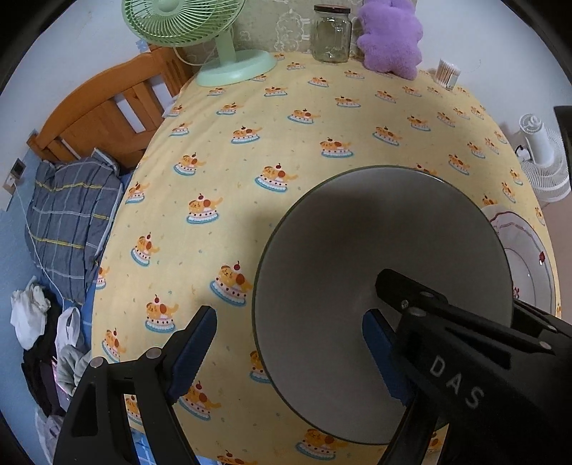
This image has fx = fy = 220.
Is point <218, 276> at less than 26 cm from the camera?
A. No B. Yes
B.
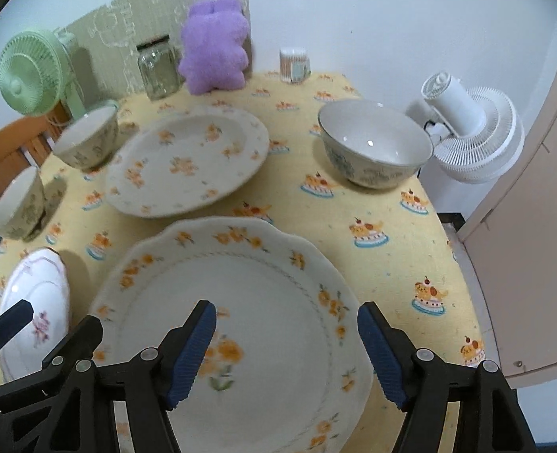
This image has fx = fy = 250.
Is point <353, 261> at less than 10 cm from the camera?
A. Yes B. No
B.
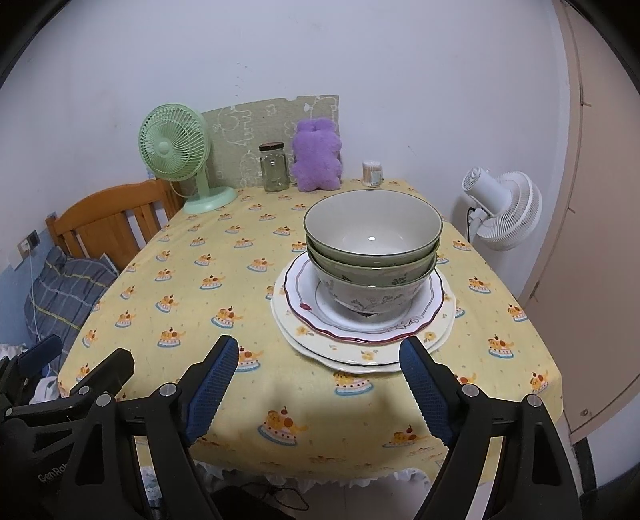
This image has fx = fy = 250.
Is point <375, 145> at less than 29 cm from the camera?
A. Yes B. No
B.
